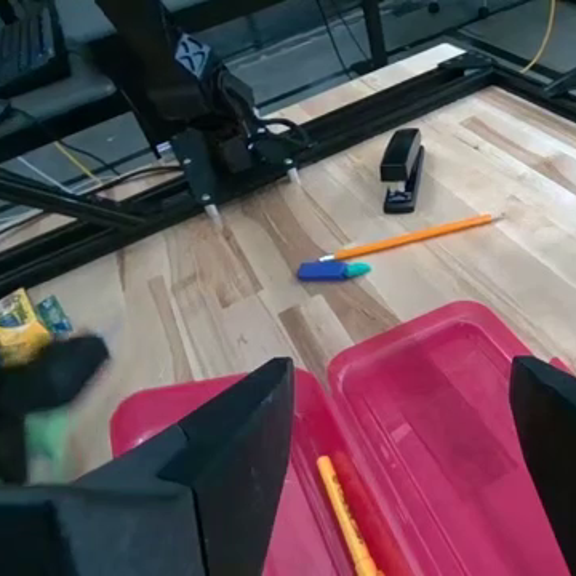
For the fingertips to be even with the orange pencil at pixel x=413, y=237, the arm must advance 390 mm.
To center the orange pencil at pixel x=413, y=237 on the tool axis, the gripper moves 39 mm right and 74 mm down.
